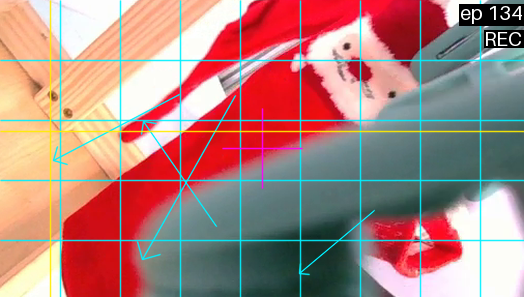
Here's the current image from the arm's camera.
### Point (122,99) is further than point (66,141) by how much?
about 0.130 m

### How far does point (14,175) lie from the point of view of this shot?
about 0.432 m

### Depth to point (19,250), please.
about 0.398 m

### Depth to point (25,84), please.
about 0.498 m

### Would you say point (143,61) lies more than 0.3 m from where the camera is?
yes

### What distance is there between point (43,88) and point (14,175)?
about 0.107 m

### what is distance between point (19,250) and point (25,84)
about 0.187 m

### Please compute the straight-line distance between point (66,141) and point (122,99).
about 0.144 m

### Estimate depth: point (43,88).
about 0.494 m

